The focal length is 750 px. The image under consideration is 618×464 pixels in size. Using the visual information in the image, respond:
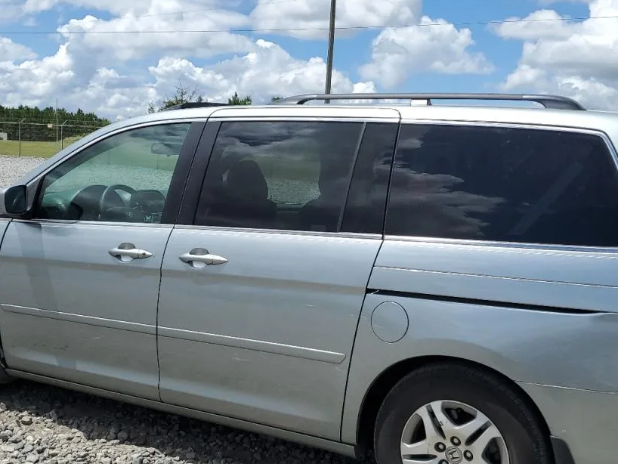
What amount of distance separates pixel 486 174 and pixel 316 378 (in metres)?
1.19

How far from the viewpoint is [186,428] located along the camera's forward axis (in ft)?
14.4

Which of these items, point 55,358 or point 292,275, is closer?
point 292,275

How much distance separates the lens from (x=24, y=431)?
14.1 ft

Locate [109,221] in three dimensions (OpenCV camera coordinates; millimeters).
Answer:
(-1109, -56, 4220)

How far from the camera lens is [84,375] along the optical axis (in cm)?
421

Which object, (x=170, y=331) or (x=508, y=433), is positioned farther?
(x=170, y=331)

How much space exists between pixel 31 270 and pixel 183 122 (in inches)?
48.4

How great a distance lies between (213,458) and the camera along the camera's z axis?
13.1 feet

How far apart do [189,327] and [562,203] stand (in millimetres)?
1888

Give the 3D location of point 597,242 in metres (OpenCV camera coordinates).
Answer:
(1.14, 0.04, 2.93)

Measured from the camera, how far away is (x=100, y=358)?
412 centimetres

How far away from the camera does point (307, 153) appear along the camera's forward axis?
147 inches

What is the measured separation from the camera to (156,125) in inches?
168

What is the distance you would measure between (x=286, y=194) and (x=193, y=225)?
0.53 meters

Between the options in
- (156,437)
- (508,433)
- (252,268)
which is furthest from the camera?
(156,437)

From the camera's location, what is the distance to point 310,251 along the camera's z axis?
3465mm

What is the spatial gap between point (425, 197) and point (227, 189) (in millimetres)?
1095

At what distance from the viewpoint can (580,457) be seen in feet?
9.53

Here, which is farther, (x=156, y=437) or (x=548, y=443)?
(x=156, y=437)

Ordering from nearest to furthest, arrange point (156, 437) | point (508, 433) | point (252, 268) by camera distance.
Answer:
point (508, 433) < point (252, 268) < point (156, 437)

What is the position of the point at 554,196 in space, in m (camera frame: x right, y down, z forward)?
(1.01, -0.14, 3.06)

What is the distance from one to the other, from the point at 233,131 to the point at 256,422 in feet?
4.96
